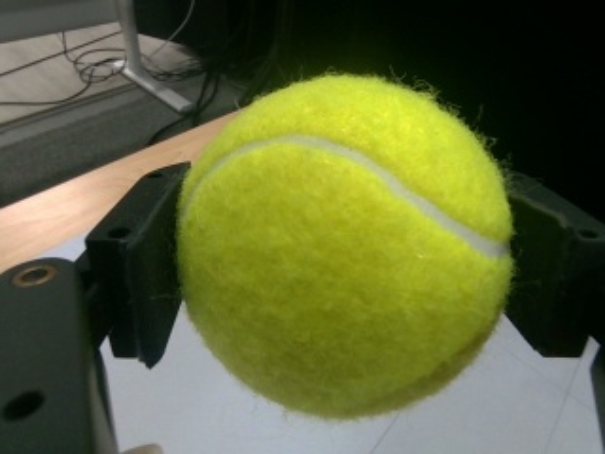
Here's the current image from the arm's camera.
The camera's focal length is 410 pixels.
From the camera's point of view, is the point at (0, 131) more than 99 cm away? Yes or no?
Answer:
yes
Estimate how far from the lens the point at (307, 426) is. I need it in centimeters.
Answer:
27.7
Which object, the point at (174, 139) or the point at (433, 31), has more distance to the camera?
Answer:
point at (433, 31)
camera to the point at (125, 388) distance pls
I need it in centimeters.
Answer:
27.6
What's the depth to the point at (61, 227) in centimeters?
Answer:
40.2
